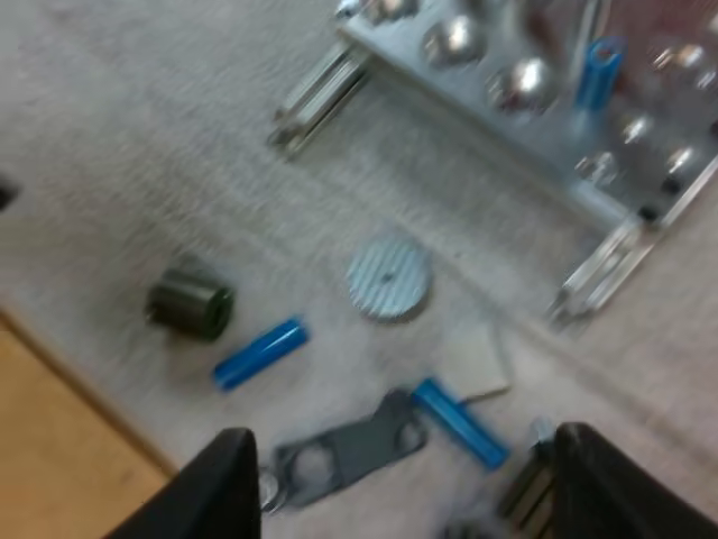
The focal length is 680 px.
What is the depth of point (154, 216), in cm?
48.9
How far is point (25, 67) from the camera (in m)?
0.54
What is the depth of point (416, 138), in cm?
47.6
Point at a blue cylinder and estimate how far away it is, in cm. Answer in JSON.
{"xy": [281, 341], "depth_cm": 43.6}
